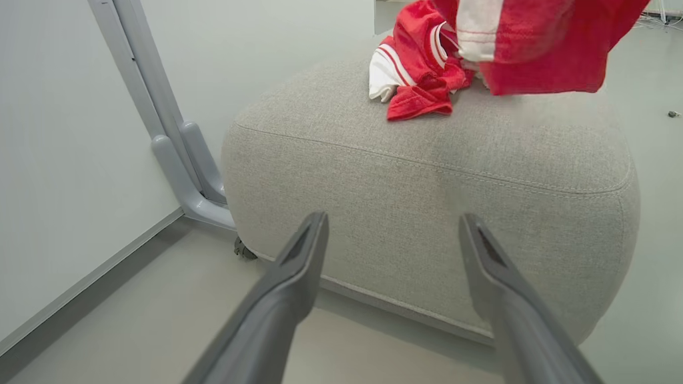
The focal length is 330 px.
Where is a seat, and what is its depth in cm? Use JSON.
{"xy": [423, 195], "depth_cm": 35.5}
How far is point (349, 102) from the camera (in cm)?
42.6
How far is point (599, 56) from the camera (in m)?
0.23
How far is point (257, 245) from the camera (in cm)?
52.0
